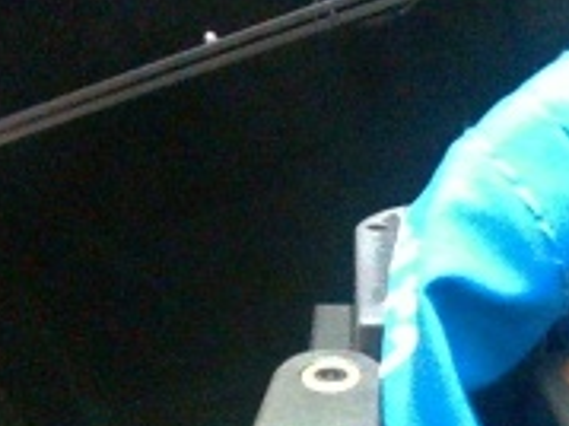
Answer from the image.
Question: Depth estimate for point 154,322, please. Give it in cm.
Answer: 138.6 cm

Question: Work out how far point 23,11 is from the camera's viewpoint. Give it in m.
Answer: 1.313 m

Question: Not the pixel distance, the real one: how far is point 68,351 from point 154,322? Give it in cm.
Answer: 20.5 cm

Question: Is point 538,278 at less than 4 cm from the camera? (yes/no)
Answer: no

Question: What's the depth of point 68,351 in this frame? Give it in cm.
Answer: 144.8 cm

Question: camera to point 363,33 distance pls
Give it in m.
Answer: 1.138 m

